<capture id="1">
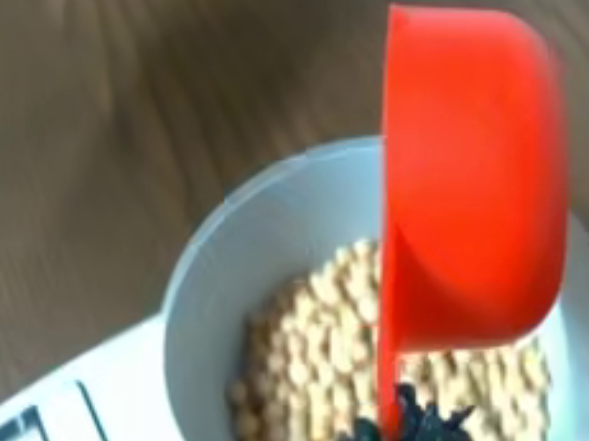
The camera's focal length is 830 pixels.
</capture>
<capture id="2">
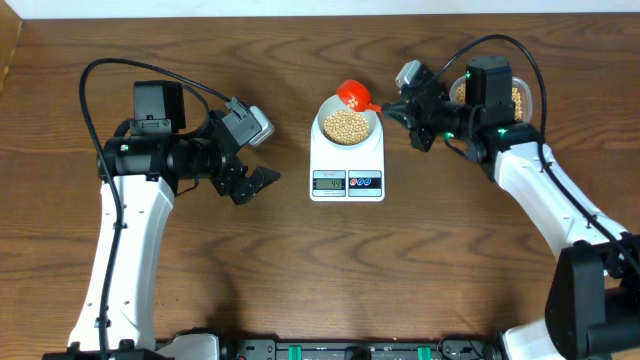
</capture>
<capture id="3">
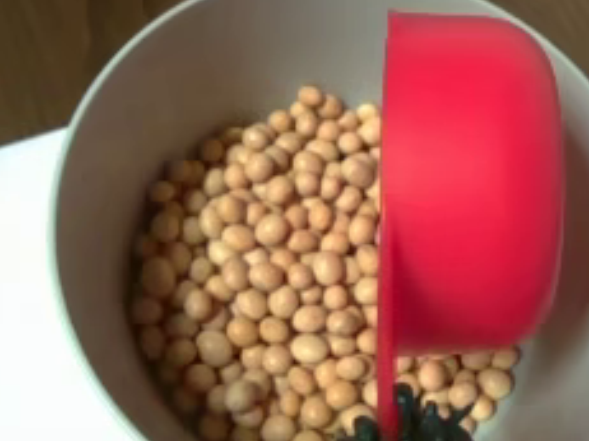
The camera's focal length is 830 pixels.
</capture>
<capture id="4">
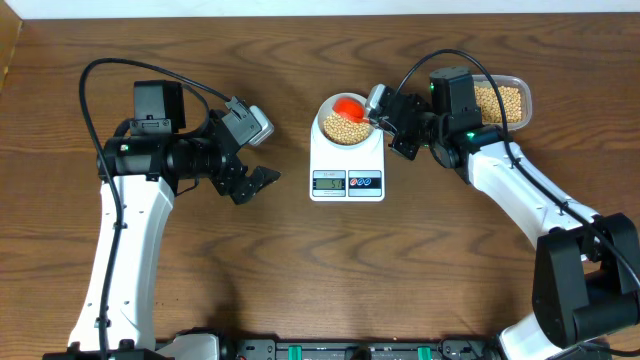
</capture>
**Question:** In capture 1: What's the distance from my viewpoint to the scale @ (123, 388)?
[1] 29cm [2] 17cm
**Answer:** [1] 29cm

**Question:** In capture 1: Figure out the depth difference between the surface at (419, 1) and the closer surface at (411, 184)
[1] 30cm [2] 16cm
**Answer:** [1] 30cm

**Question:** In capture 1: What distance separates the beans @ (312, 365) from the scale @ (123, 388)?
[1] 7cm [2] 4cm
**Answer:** [1] 7cm

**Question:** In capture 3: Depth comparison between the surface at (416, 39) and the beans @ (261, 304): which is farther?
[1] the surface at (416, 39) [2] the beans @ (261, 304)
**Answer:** [2] the beans @ (261, 304)

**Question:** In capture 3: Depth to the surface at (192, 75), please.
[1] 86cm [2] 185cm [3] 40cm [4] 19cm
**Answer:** [4] 19cm

